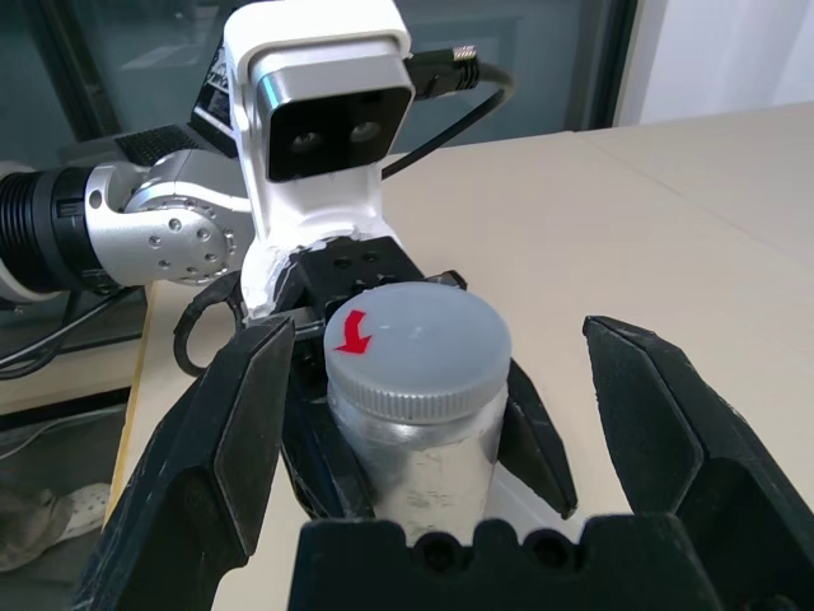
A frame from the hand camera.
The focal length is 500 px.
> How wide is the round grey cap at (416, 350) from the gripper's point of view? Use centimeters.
5.2
